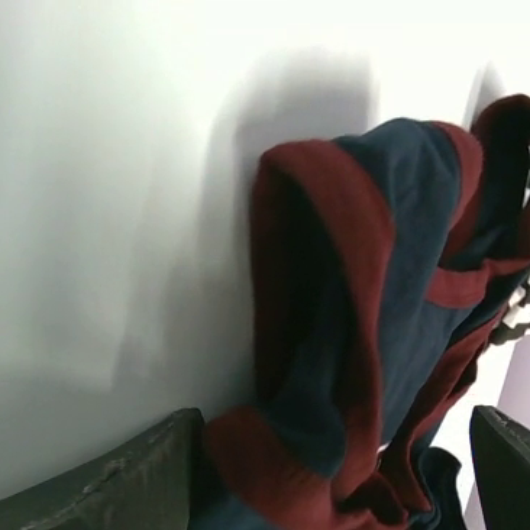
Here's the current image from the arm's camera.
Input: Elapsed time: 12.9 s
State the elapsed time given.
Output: The elapsed time is 12.9 s.
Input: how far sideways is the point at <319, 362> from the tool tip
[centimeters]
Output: 0.3 cm left.
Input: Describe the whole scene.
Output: A crumpled piece of dark blue fabric with dark red edging lies against a smooth white surface, casting soft shadows. Dark gripper fingers reach in from the lower left and lower right, and a few small, unclear items are partly visible at the right edge.
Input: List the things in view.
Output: Dark blue and red fabric, white surface, dark gripper fingers
